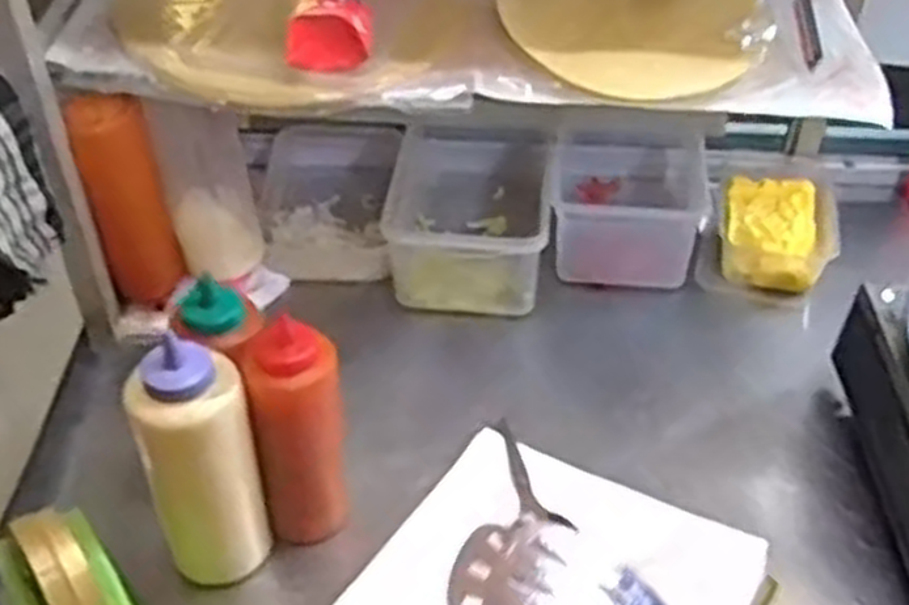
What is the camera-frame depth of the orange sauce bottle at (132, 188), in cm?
82.3
